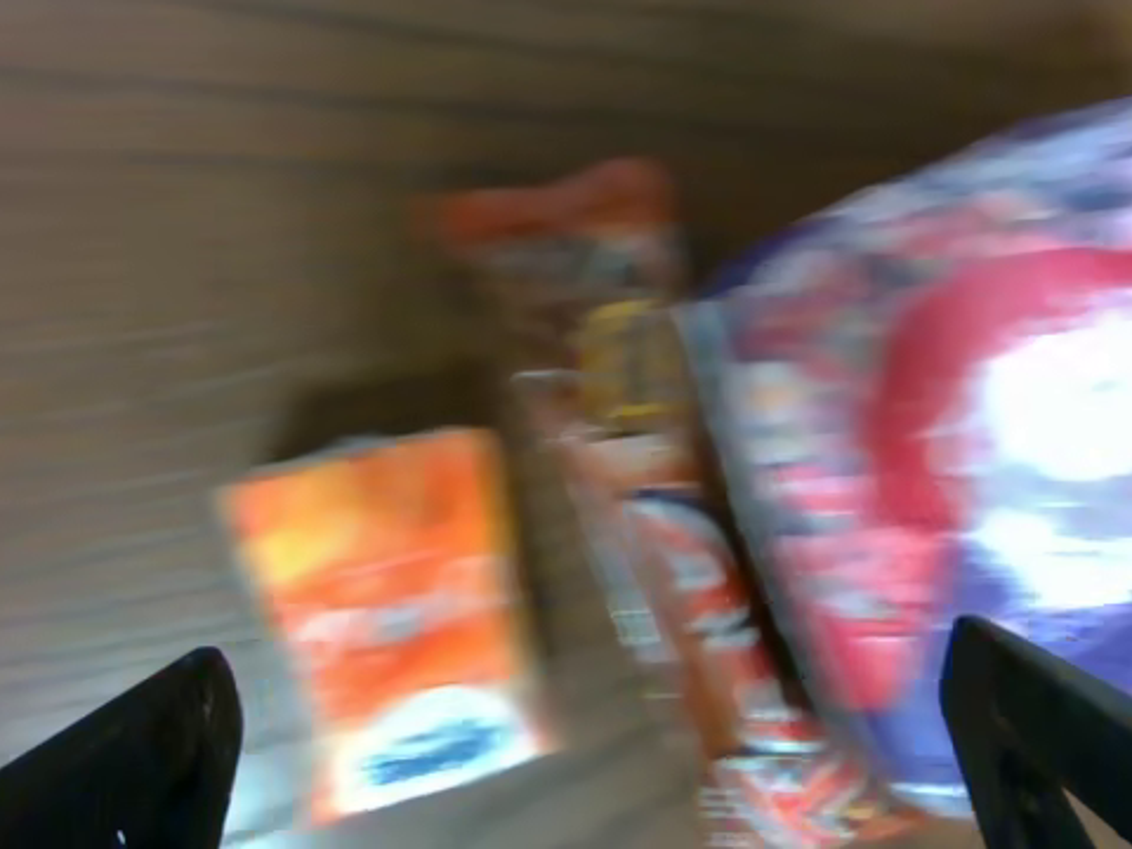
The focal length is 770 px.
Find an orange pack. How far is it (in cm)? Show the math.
Location: (373, 534)
Edges: (352, 449), (448, 785)
Apparent size = √((448 - 352)² + (785 - 449)²) = 349 px
Physical size ≈ 6.8 cm
Distance from the camera = focal length · physical size / apparent size = 770 · 6.8 / 349 = 15.0 cm
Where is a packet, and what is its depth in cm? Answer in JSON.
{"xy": [1017, 456], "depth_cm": 14.3}
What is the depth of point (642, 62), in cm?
18.5
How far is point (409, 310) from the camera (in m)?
0.177
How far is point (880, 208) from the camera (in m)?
0.144
